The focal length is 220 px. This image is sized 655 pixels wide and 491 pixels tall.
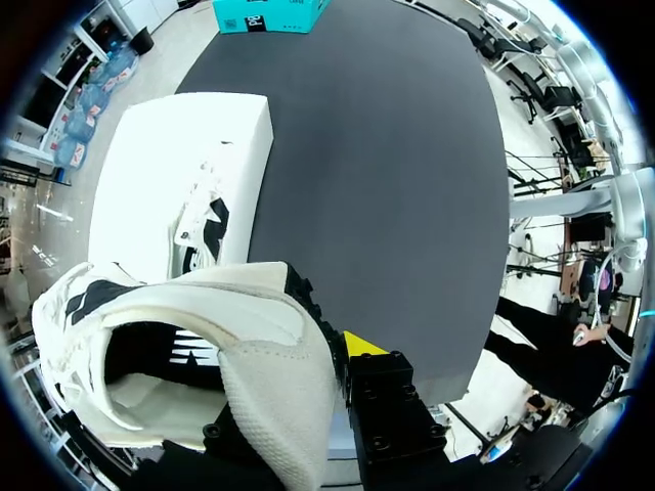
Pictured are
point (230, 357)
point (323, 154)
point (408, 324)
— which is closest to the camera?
point (230, 357)

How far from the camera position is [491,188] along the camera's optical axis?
46.4 cm

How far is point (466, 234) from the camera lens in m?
0.453

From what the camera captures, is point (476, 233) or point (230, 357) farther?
point (476, 233)

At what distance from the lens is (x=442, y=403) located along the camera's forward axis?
47.6 cm

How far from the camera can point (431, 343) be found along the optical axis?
0.451m

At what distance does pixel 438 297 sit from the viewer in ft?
1.465

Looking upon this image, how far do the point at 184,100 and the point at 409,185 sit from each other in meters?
0.468

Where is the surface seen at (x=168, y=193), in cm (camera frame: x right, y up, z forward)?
(-26.9, 9.8, 28.9)

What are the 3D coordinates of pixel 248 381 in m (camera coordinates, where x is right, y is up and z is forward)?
(-0.025, -0.041, 0.056)

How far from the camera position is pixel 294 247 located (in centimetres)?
39.9

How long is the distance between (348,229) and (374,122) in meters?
0.255

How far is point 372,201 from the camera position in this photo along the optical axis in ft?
1.365

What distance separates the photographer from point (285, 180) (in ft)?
1.285

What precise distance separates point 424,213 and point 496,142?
17.13 inches

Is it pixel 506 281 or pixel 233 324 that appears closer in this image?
pixel 233 324

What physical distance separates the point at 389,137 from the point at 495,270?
18.27 inches
